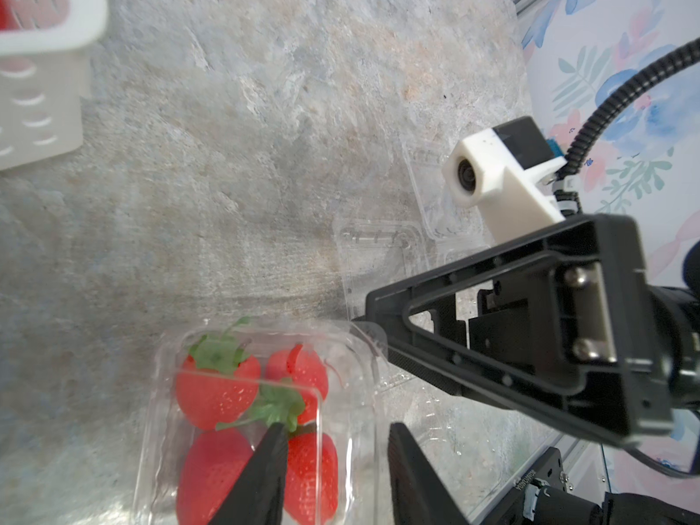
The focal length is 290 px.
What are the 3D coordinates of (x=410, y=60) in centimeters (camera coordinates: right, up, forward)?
(6.8, 21.4, 34.0)

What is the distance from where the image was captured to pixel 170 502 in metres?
0.141

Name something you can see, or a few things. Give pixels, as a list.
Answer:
- small clear plastic punnet (352,390)

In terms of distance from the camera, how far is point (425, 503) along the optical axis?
0.202 feet

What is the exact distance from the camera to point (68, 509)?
0.399 feet

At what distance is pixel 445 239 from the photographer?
0.331 meters

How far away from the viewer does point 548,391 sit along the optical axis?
0.095 m

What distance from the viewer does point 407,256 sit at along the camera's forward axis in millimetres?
287

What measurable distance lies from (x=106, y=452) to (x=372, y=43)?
0.363 meters

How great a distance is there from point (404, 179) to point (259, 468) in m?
0.274

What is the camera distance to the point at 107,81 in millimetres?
154

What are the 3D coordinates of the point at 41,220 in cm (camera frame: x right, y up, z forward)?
(-14.3, 1.8, 13.0)

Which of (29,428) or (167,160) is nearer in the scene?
(29,428)

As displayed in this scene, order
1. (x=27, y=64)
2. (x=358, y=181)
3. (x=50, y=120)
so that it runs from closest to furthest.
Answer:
(x=27, y=64) < (x=50, y=120) < (x=358, y=181)

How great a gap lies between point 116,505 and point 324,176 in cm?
22.1

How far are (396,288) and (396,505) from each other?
0.200 feet

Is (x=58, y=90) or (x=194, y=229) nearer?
(x=58, y=90)

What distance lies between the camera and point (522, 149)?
0.161 metres
